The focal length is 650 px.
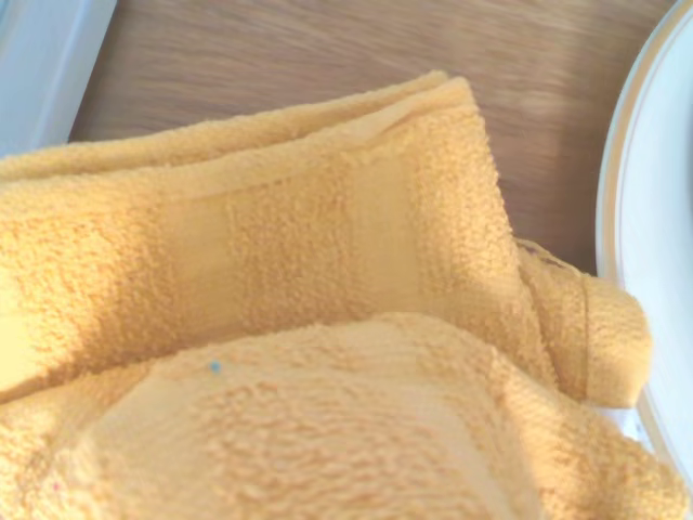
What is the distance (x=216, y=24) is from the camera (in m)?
0.202

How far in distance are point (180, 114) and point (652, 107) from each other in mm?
143

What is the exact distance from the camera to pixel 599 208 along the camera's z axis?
0.637 ft

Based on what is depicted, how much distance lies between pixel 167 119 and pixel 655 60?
0.497ft

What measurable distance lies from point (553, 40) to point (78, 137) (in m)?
0.156

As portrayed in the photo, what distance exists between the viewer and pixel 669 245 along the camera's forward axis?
193 millimetres

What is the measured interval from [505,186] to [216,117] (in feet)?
0.304

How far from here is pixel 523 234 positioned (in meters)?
0.206

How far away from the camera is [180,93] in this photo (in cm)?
19.5

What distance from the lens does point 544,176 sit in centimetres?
21.2

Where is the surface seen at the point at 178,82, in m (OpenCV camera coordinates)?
(-0.053, -0.054, 0.196)

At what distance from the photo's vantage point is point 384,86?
0.208 meters

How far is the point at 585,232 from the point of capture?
0.688 feet

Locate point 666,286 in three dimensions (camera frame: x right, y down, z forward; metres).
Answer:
(0.090, 0.007, 0.189)

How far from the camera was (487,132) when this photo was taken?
211 mm

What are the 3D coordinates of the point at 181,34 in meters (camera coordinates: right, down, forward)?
(-0.053, -0.070, 0.199)

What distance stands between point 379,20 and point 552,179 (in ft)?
0.251

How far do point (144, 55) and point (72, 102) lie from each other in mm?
26
